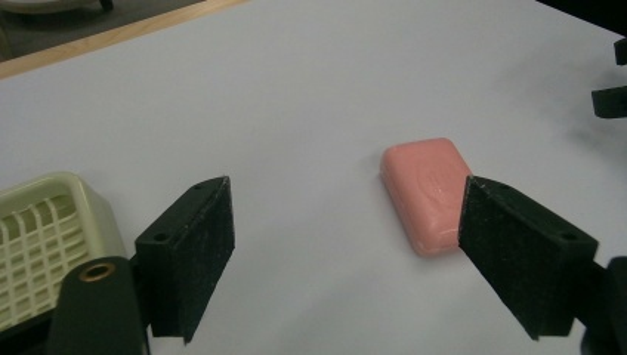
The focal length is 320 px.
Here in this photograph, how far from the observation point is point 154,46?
13.10 inches

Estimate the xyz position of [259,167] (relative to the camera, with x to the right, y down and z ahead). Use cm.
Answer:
(-4.1, -0.8, 24.4)

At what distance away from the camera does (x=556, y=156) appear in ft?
0.838

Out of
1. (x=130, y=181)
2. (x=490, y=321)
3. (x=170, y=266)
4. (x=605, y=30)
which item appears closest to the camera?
(x=170, y=266)

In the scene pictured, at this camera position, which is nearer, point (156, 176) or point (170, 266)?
point (170, 266)

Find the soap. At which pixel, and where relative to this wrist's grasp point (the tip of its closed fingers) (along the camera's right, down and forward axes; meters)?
(428, 194), offset (0.062, 0.003, 0.087)

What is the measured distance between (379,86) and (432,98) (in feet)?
0.163

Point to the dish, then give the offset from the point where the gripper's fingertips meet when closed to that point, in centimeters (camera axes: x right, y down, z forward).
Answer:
[46, 244], offset (-16.8, 3.2, 7.5)

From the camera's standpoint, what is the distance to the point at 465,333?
17.9 cm

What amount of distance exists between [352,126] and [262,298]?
0.506 feet

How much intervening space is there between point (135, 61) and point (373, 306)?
0.315 m

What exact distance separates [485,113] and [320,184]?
6.56 inches

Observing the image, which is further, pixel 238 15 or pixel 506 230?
pixel 238 15

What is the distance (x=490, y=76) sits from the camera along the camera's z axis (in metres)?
0.313

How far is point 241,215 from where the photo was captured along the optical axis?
0.220 metres

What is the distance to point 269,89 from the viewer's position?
297 mm

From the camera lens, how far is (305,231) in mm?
214

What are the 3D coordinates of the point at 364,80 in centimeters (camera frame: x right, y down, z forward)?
(4.8, -9.3, 30.6)

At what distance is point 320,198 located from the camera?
0.752 feet
